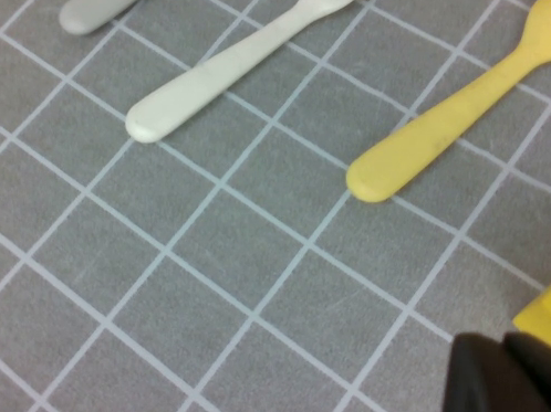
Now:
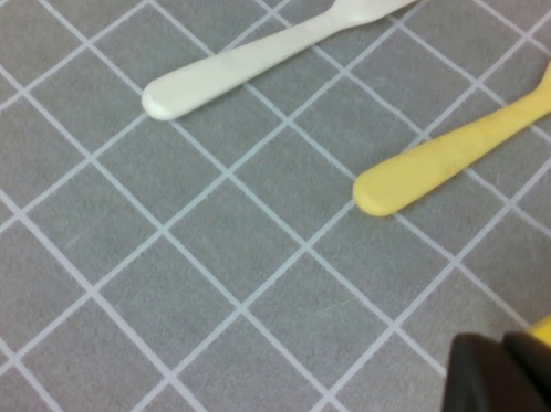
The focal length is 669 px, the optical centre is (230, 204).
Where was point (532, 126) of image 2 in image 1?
[519, 85]
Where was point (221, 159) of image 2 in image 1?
[212, 171]
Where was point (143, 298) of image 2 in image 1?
[156, 321]
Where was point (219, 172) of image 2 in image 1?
[212, 185]
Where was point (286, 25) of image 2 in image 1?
[257, 27]
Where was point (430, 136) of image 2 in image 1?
[417, 113]
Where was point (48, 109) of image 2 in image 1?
[37, 151]
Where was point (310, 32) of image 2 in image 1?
[281, 30]
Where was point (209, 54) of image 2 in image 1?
[186, 69]
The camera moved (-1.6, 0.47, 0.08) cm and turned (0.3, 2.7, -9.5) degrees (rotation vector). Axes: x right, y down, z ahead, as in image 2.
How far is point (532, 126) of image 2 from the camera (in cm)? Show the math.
In image 1: (519, 85)
Lens distortion: small
Corrected for the turn = (519, 85) rotated by (-0.3, -2.7, 9.5) degrees = (497, 137)
Parallax in x = 497 − 532 = -35 px
Pixels from centre = 497 − 230 = 267 px
Depth = (focal length × move right − pixels from centre × move ahead) ÷ parallax = (669 × (-1.6) − 267 × 0.08) ÷ (-35) = (-1070.4 − 21.36) ÷ (-35) = -1091.76 ÷ (-35) = 31.2 cm
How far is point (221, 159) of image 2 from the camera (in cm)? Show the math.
In image 1: (212, 171)
Lens distortion: small
Corrected for the turn = (212, 171) rotated by (-0.3, -2.7, 9.5) degrees = (186, 169)
Parallax in x = 186 − 221 = -35 px
Pixels from centre = 186 − 230 = -44 px
Depth = (focal length × move right − pixels from centre × move ahead) ÷ parallax = (669 × (-1.6) − (-44) × 0.08) ÷ (-35) = (-1070.4 − (-3.52)) ÷ (-35) = -1066.88 ÷ (-35) = 30.5 cm
